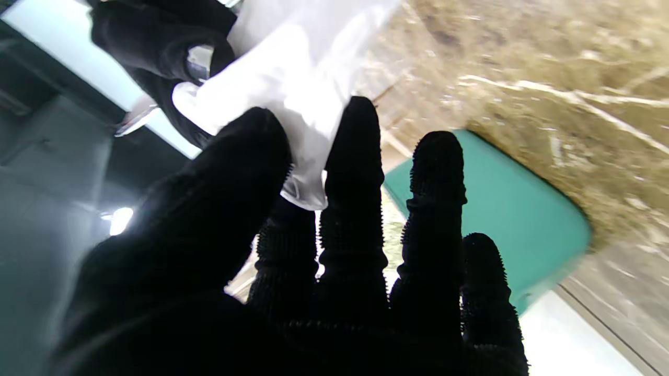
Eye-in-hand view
Query: Next: depth of pixel x=59, y=197 minus depth of pixel x=608, y=168. [cm] No need to be exact.
Result: 221 centimeters
Query: For this image, is the camera closer to pixel x=568, y=325 or not, when compared with pixel x=478, y=22? Reply YES or NO.
Result: NO
Query: Now determine: pixel x=483, y=134 or pixel x=534, y=95, which is farther from the camera?
Result: pixel x=483, y=134
Query: How far does the camera sit from pixel x=481, y=33 (cm)? No need to be exact.
Result: 25 centimeters
Query: What's the distance between pixel x=534, y=95 and pixel x=483, y=134 (cm)? No need to be exact.
Result: 12 centimeters
